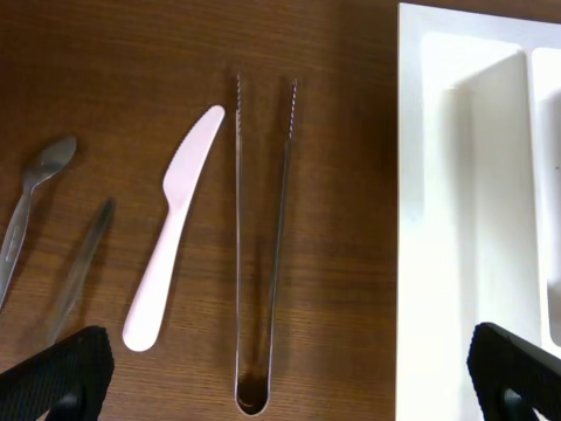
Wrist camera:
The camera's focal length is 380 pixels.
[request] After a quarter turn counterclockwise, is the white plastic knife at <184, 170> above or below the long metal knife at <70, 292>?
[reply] Above.
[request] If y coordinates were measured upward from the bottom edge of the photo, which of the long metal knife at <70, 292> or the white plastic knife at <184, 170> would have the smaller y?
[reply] The long metal knife.
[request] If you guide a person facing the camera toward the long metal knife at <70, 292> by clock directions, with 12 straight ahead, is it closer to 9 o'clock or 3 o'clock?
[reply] 3 o'clock.
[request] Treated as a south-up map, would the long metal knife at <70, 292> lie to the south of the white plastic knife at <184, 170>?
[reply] No.
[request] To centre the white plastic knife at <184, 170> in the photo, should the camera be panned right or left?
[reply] Left.
